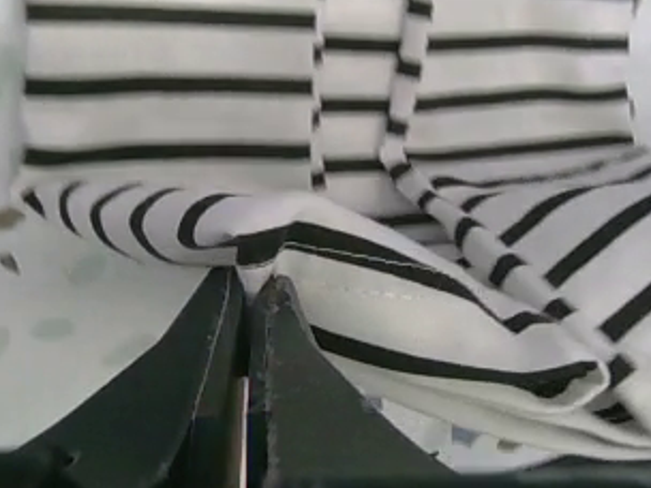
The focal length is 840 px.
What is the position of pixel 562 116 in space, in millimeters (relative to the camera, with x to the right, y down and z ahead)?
(82, -44, 289)

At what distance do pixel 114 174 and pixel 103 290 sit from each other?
3.4cm

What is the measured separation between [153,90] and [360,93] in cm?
6.6

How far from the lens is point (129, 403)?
8.9cm

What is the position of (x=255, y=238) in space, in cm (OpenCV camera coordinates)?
(-1.2, -0.1, 14.6)

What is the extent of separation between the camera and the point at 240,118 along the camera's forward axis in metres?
0.237

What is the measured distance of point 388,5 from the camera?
0.250 metres

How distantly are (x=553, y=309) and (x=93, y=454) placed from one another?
0.144m

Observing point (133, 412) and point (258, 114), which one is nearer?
point (133, 412)

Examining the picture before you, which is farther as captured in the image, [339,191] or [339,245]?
[339,191]

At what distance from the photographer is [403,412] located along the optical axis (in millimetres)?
300

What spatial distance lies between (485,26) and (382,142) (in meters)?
0.052

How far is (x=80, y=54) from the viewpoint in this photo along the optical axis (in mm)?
212

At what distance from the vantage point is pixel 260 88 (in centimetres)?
23.7

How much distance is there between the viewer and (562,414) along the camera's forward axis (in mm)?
180

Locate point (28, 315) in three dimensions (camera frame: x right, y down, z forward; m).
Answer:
(-0.081, 0.019, 0.227)

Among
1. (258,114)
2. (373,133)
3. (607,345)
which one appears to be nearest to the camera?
(607,345)

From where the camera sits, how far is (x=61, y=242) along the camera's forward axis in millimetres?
225

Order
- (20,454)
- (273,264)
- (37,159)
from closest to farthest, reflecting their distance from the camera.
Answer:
(20,454) < (273,264) < (37,159)

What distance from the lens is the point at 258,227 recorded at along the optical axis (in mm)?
149

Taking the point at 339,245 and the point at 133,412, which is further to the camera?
the point at 339,245

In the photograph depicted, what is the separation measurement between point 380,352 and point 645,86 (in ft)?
0.656
